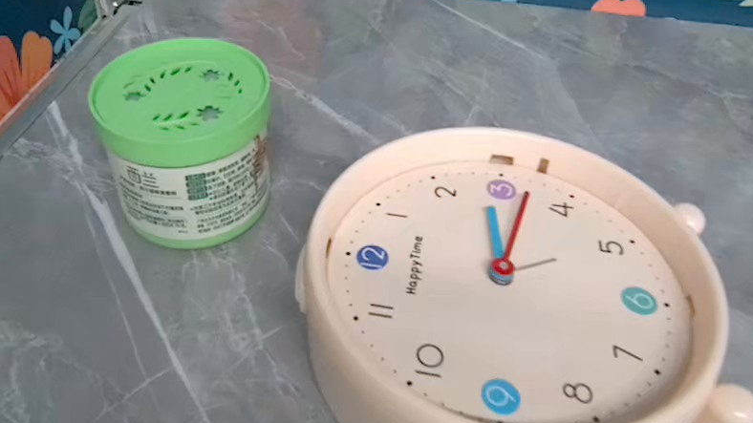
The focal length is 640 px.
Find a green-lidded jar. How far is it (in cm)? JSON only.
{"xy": [180, 98], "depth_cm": 24.5}
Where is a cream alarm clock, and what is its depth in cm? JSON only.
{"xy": [511, 293], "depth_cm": 20.3}
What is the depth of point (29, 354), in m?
0.230
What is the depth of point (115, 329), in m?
0.236
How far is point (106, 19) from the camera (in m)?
0.432
